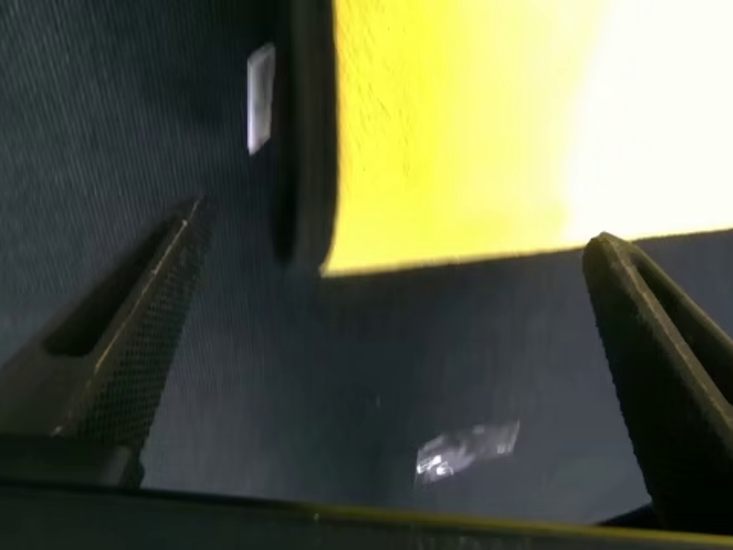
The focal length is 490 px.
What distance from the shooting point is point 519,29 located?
12.8 cm

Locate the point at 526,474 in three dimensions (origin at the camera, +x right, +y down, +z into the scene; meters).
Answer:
(0.094, 0.117, 0.293)

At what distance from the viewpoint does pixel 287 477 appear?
8.69 inches

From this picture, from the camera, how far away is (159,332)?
0.095m

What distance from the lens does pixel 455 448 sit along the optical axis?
0.255 metres

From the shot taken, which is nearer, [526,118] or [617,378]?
[617,378]

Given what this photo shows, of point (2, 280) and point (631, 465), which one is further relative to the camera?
point (631, 465)

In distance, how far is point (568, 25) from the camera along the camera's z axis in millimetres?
132

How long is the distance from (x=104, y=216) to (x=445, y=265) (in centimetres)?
12.0

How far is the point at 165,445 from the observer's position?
0.613 feet

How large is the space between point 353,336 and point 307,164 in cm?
9.0

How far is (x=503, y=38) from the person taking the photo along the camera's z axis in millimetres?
127

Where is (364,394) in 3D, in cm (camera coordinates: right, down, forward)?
(-0.1, 5.1, 21.2)

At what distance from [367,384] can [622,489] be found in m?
0.250

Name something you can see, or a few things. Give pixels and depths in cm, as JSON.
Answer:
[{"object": "yellow towel", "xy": [561, 122], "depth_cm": 14.4}]

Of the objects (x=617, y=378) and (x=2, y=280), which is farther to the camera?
(x=2, y=280)

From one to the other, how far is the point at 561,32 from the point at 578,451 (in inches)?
9.94

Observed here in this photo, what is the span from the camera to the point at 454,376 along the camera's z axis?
0.743 ft
